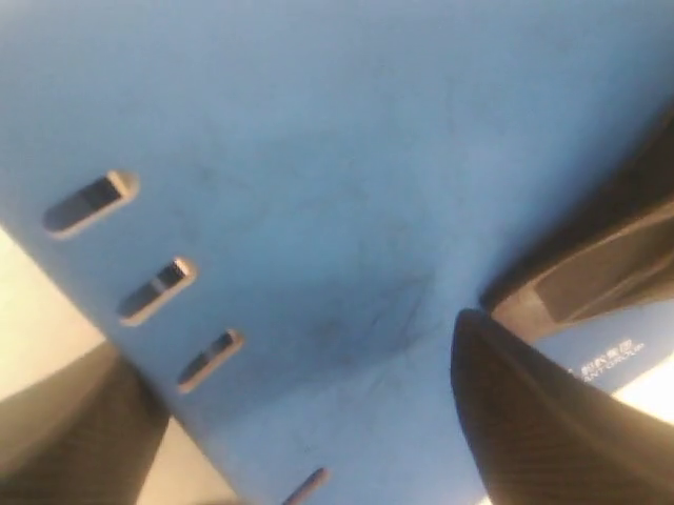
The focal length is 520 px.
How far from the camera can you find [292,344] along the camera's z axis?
0.262 feet
